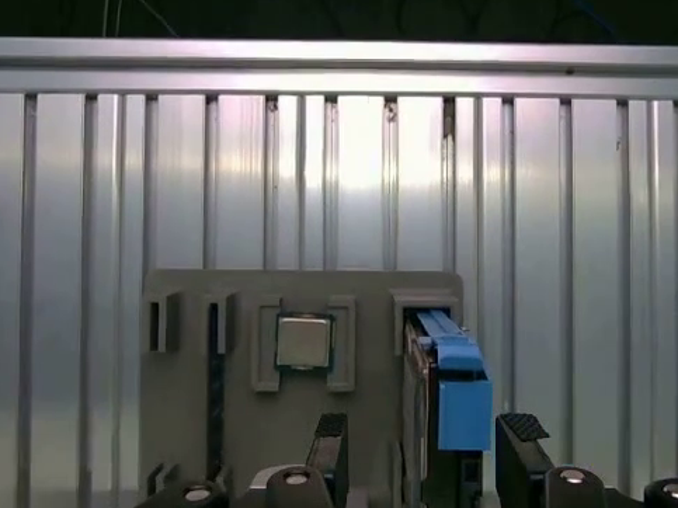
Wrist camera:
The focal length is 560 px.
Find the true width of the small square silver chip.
1.3 in.

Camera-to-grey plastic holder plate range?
14.1 in.

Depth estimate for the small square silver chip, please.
13.7 in.

